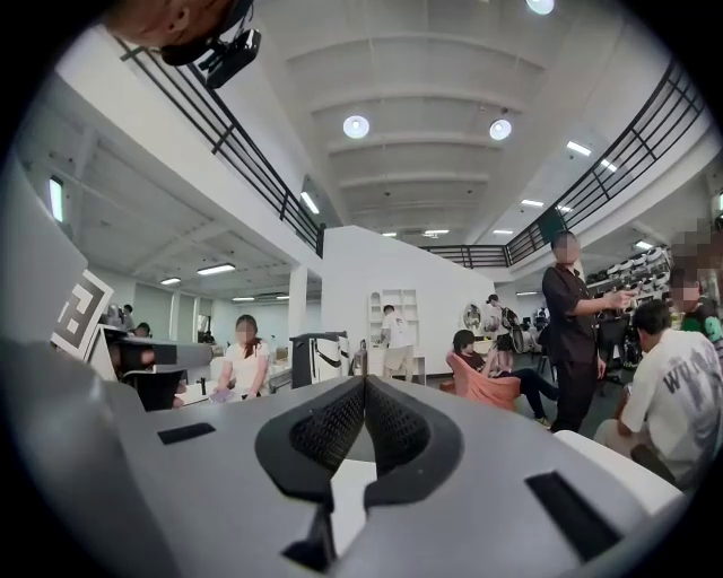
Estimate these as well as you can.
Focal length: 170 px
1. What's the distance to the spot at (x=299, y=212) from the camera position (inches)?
133.9 in
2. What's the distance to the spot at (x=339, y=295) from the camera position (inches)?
150.5 in
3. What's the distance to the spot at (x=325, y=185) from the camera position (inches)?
177.1 in
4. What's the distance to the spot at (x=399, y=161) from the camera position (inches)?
182.3 in
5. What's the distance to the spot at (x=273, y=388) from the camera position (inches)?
53.0 in
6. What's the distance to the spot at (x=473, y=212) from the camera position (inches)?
246.7 in
